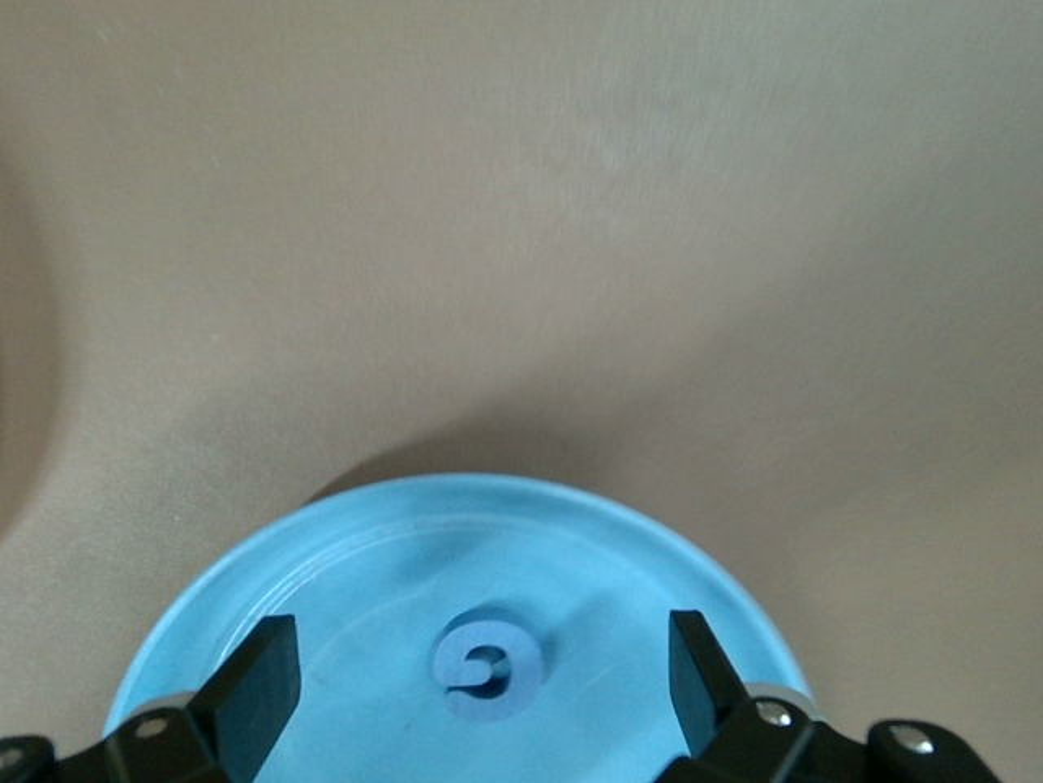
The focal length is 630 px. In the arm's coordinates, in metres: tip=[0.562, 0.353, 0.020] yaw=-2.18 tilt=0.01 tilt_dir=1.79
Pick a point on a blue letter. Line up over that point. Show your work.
Blue letter: pixel (491, 666)
Where the gripper would land: (487, 592)
Gap right in the image ~ 0.001 m
Gap up in the image ~ -0.020 m
Image right, in the arm's axes = (cos(yaw), sin(yaw)) = (cos(-2.18), sin(-2.18)) = (-0.572, -0.820)
Image up, in the arm's axes = (-sin(yaw), cos(yaw)) = (0.820, -0.572)
Move = gap right * image right + gap up * image up = 0.001 * (-0.572, -0.820) + (-0.020) * (0.820, -0.572) = (-0.017, 0.011) m
Goal = tip + move = (0.562, 0.353) + (-0.017, 0.011) = (0.545, 0.364) m
Length of the move = sqrt((-0.017)**2 + 0.011**2) = 0.02025 m
Lined up already (within 0.02 m)? 0.02025 >= 0.02, so no
